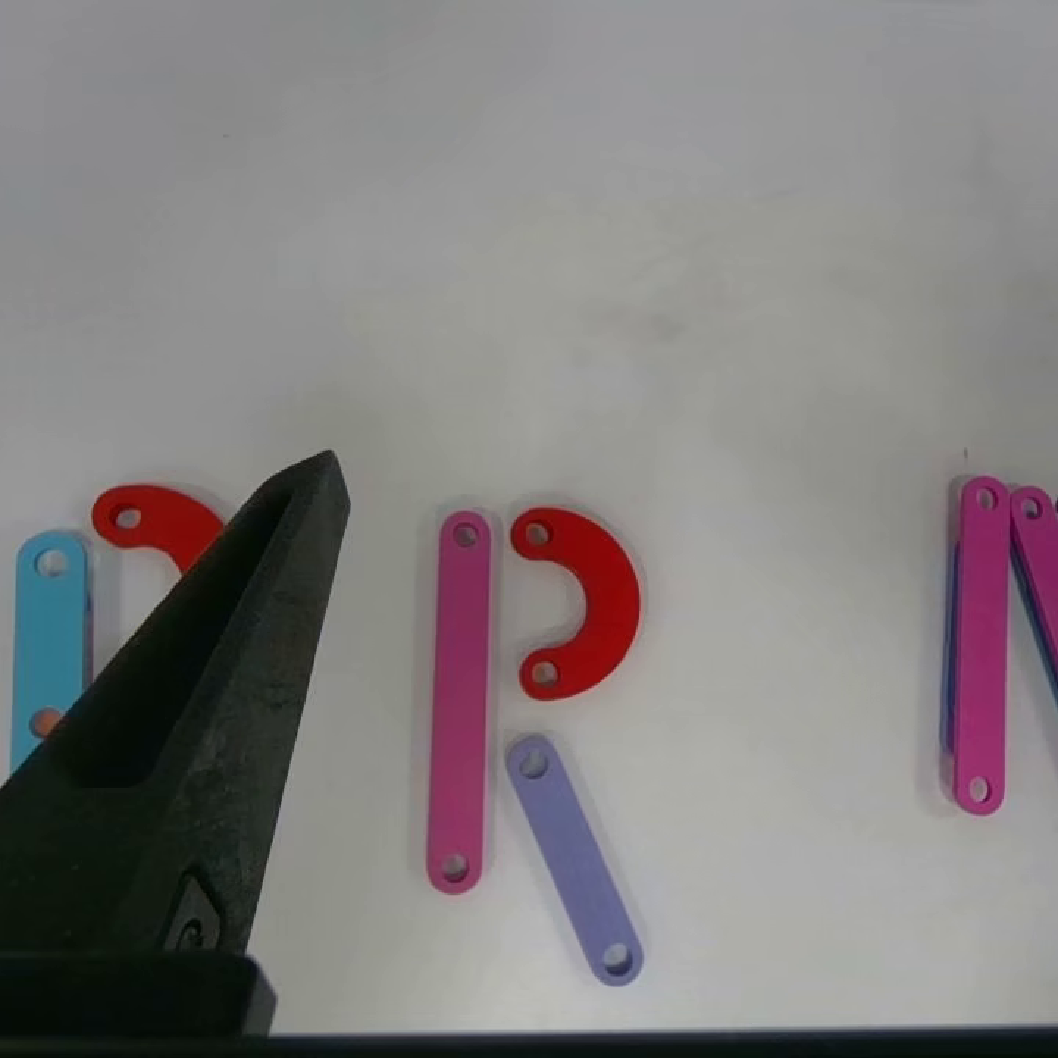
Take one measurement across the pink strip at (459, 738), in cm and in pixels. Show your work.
Real size ≈ 12.9 cm
Opposite edges: (453, 893), (469, 512)
Apparent size = √((469 − 453)² + (893 − 512)²) = 381 px
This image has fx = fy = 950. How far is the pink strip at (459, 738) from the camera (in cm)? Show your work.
Distance = focal length × real size ÷ apparent size = 950 × 12.9 ÷ 381 = 32.2 cm
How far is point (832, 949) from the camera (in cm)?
33.8
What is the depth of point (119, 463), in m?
0.325
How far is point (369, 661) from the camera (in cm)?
32.7
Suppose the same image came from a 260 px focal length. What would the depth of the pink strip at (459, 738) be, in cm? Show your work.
Distance = focal length × real size ÷ apparent size = 260 × 12.9 ÷ 381 = 8.8 cm
